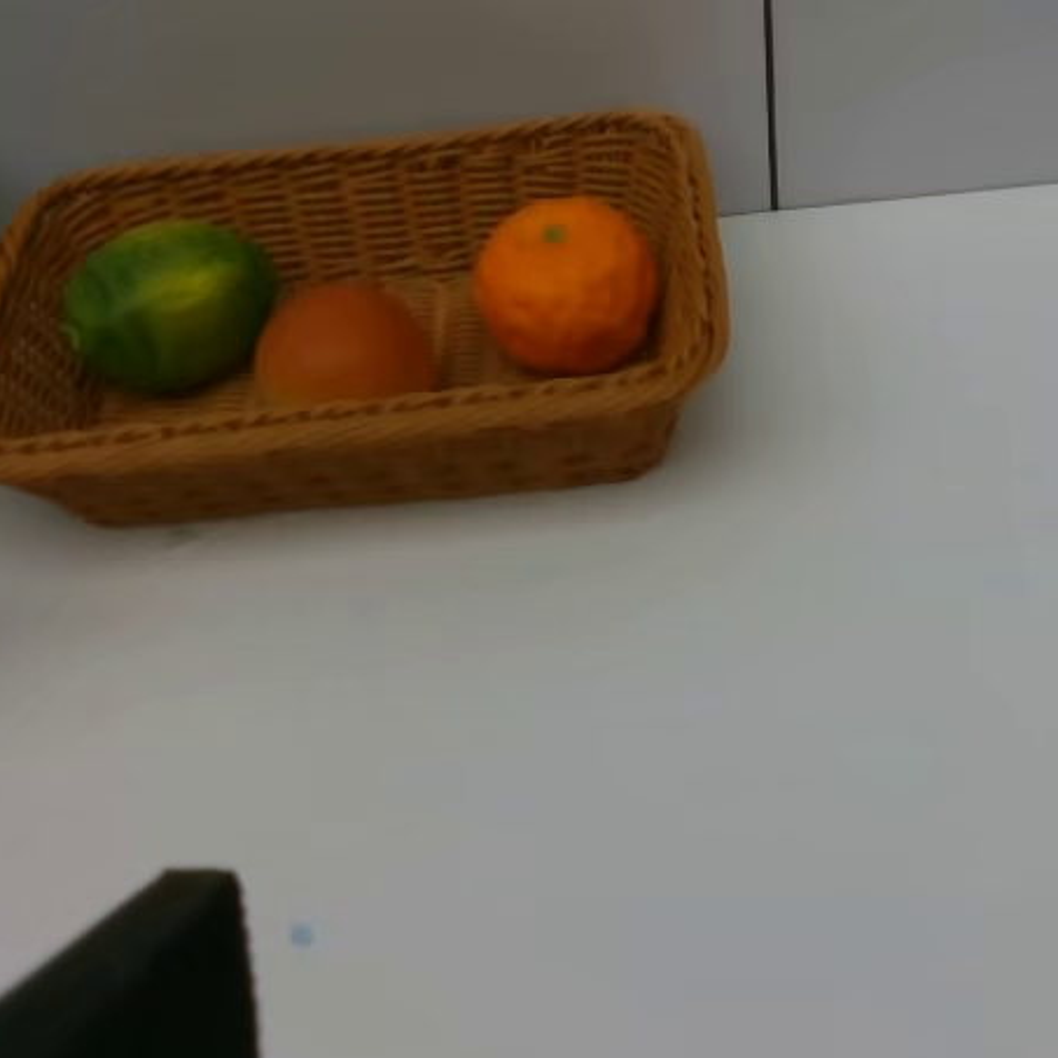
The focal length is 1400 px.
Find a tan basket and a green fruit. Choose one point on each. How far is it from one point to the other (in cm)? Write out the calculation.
Tan basket: at (400, 211), depth ~ 65.8 cm
Green fruit: at (173, 302), depth ~ 57.0 cm
Offset across the image ~ 9.4 cm
Depth offset = 65.8 - 57.0 = 8.8 cm
Straight-line distance = sqrt(offset across the image**2 + depth offset**2) = sqrt(9.4**2 + 8.8**2) = 12.9 cm
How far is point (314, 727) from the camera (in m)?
0.496
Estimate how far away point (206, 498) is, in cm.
55.4
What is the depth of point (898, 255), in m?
0.676
